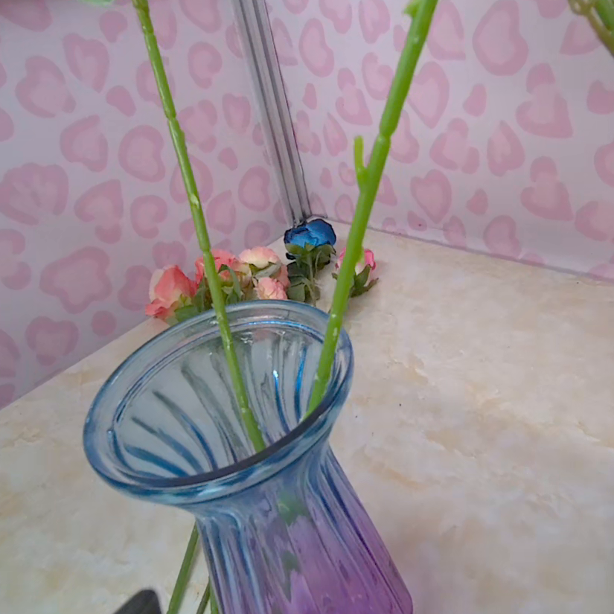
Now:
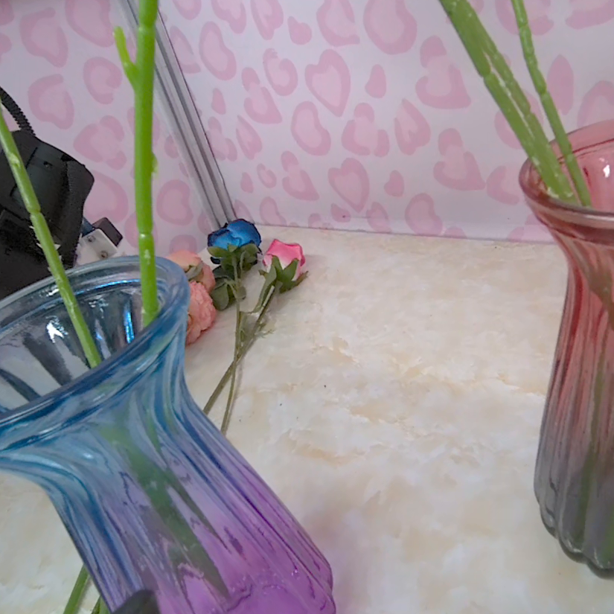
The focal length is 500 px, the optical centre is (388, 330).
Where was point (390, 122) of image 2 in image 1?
[483, 141]
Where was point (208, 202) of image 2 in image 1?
[285, 191]
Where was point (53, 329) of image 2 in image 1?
[209, 362]
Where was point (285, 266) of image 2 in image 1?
[359, 271]
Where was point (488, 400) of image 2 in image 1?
[567, 448]
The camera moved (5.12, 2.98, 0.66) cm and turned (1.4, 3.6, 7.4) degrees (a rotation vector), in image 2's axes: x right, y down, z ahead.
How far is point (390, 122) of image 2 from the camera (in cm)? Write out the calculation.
Match in image 1: (483, 141)
Lens distortion: small, but non-square pixels can throw off triangulation
Estimated depth ≈ 65.3 cm
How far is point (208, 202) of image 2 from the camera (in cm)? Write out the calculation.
Match in image 1: (285, 191)
Lens distortion: small, but non-square pixels can throw off triangulation
Estimated depth ≈ 88.8 cm
